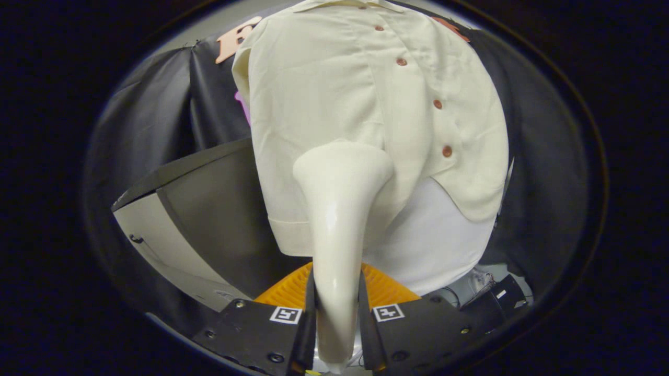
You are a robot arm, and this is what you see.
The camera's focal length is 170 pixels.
Operator: Please determine whether the white underlayer at (434, 245) is closer to the camera than the cream garment steamer at (337, 219).
Robot: nope
Operator: depth of the cream short-sleeved shirt at (334, 89)
[centimetres] Number only.
Robot: 15.1
Operator: what is distance of the spot at (423, 230) to the camera
[centimetres] Number only.
Robot: 21.0
